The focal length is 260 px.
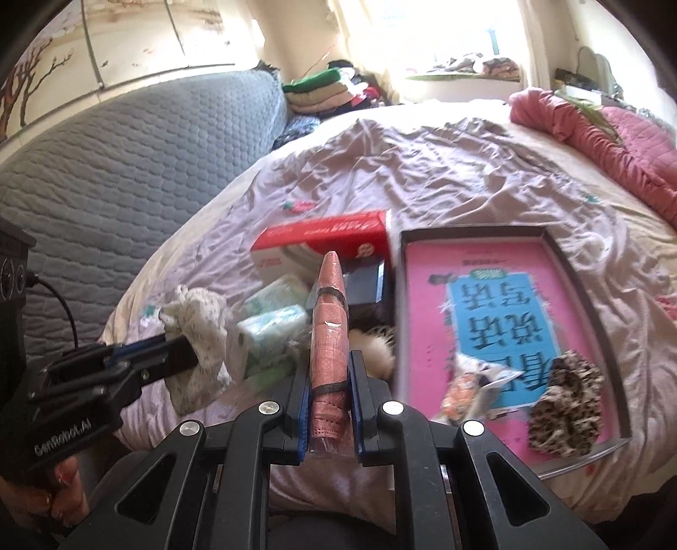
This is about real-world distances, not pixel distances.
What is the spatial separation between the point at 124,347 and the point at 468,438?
17.6cm

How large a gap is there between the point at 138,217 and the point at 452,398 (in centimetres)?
80.4

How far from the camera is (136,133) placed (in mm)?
534

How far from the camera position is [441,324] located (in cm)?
25.3

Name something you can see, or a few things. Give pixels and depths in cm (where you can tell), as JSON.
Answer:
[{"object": "leopard-print scrunchie", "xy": [565, 416]}, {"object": "tray", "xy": [563, 310]}, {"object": "salmon mask pack", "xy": [330, 330], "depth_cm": 11.0}]

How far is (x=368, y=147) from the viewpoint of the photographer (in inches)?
26.01

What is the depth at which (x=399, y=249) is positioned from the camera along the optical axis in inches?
12.02

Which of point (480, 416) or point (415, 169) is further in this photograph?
point (415, 169)

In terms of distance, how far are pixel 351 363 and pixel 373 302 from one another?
127mm

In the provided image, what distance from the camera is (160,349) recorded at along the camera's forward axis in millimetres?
114

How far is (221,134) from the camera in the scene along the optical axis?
904mm

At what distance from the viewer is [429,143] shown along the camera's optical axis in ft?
2.199

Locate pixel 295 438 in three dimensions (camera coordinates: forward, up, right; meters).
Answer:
(0.069, -0.045, -0.011)

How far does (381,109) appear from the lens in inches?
53.17

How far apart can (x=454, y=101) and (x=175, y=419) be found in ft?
10.423

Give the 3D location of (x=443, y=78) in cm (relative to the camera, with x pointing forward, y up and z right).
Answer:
(190.1, 223.1, 115.8)

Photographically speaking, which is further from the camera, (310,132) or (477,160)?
(310,132)

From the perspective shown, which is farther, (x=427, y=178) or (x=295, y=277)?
(x=427, y=178)
